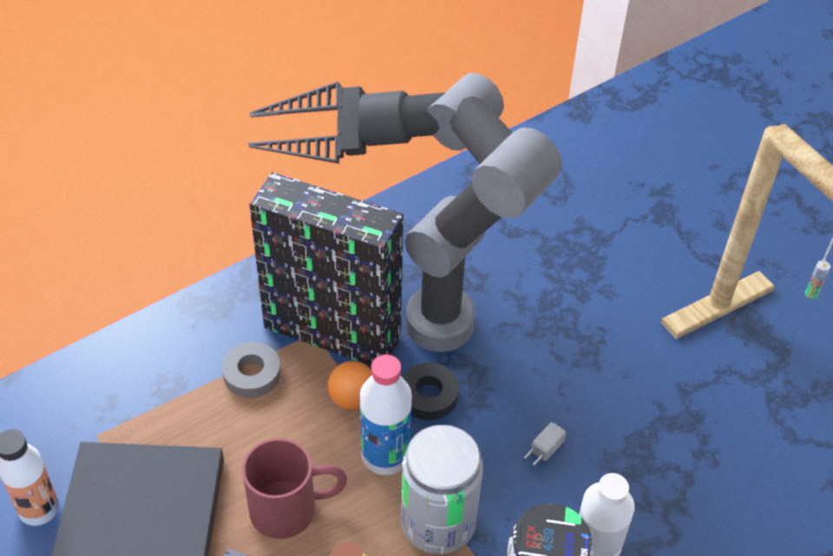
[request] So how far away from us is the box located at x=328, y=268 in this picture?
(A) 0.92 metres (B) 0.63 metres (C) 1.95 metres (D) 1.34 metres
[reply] (D)
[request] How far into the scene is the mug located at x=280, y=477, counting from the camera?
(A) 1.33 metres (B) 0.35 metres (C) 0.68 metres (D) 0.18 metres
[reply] (A)
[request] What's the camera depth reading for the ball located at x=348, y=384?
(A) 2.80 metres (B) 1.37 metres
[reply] (B)
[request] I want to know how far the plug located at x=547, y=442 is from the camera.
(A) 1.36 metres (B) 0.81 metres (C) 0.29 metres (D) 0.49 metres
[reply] (A)
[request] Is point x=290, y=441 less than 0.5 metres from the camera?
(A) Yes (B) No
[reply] (B)
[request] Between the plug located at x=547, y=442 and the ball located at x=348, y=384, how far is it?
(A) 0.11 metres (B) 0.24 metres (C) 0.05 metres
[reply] (B)
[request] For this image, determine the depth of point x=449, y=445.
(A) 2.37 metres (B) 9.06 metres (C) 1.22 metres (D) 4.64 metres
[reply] (C)
